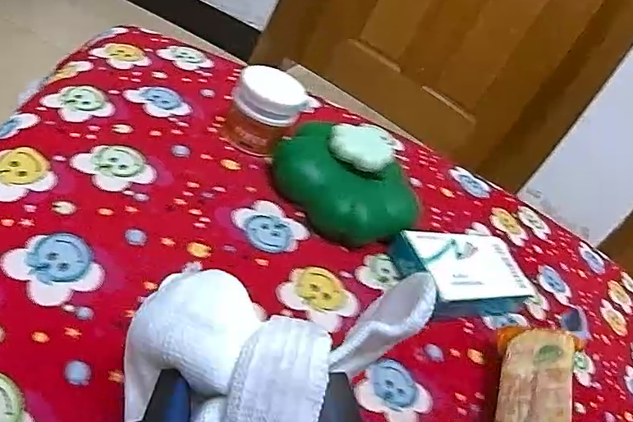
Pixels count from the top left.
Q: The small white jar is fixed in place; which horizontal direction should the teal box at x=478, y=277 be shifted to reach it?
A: left
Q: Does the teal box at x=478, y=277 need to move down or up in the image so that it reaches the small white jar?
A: up
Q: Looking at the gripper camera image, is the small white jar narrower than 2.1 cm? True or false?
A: false
